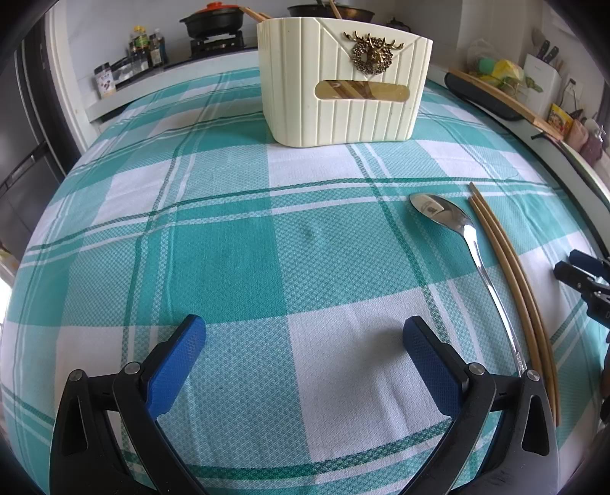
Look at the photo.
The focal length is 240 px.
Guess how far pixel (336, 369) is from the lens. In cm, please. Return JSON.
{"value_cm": 9.9}
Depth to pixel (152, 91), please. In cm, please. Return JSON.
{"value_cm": 41.8}
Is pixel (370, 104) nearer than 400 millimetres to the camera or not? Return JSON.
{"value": true}
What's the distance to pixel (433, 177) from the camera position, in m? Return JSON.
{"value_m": 0.188}
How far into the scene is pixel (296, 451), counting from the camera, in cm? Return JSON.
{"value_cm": 7.5}
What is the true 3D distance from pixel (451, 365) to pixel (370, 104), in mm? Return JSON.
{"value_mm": 212}
